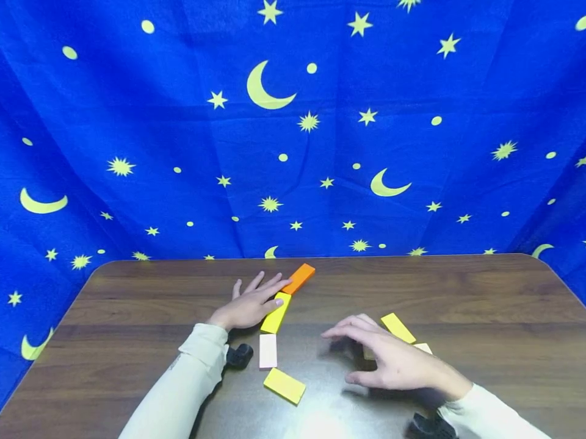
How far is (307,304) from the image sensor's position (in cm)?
57.5

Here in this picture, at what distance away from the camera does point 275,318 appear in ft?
1.75

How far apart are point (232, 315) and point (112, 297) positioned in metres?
0.30

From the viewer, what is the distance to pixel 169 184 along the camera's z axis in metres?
0.51

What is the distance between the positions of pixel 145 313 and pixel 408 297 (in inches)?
20.70

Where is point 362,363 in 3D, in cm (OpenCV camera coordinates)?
(11.7, 26.9, 49.3)

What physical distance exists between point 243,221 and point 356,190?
0.23 metres

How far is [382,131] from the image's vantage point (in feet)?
1.49

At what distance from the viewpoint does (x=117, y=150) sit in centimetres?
45.0

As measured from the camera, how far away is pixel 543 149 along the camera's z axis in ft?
1.61

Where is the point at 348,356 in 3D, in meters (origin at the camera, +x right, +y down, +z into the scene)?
(0.094, 0.261, 0.498)

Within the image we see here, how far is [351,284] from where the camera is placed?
2.013ft

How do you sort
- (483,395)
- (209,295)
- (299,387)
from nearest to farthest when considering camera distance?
(483,395), (299,387), (209,295)

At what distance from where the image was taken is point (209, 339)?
0.43 meters

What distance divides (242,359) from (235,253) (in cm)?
26.1

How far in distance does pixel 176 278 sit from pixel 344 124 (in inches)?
19.31

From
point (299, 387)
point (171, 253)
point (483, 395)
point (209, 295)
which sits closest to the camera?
point (483, 395)

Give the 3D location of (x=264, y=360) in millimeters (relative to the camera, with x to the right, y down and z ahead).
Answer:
(-48, 262, 478)

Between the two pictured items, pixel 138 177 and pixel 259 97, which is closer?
pixel 259 97

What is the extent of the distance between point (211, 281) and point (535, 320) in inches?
24.45

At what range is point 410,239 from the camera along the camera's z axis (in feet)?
2.05

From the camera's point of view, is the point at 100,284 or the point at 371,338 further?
the point at 100,284

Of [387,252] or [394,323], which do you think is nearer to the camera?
[394,323]
